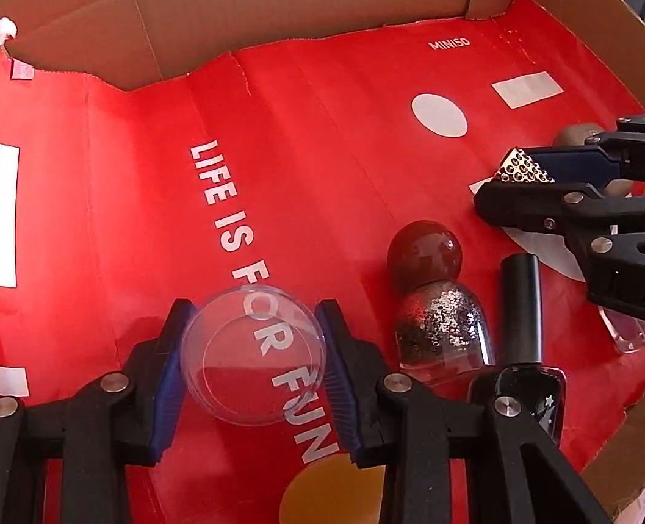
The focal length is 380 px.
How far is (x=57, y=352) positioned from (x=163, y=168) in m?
0.091

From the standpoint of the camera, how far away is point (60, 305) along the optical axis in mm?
98

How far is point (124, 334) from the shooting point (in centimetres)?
10.8

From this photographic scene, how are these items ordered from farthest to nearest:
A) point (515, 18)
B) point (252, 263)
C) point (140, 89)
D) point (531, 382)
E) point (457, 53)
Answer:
point (515, 18) > point (457, 53) > point (140, 89) > point (252, 263) > point (531, 382)

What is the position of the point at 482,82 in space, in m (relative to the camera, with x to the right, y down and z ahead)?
(0.102, -0.103, 0.194)

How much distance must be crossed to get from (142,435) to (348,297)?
0.086 meters

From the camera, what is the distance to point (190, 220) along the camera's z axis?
5.55 inches

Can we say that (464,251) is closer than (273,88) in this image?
Yes

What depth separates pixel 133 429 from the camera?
65 millimetres

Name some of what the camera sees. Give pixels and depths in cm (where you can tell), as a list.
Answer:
- clear round plastic jar (252,356)
- dark red ball cap (425,255): 11.8 cm
- black nail polish bottle (522,344): 11.6 cm

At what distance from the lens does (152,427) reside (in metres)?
0.067

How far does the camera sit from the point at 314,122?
161mm

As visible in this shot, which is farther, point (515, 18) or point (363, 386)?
point (515, 18)

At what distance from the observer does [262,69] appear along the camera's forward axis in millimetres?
170

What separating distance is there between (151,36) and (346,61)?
0.104 meters

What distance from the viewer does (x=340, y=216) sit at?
145 millimetres

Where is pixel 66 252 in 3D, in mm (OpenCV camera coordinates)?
(-86, -1, 106)

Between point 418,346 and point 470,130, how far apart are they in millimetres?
122
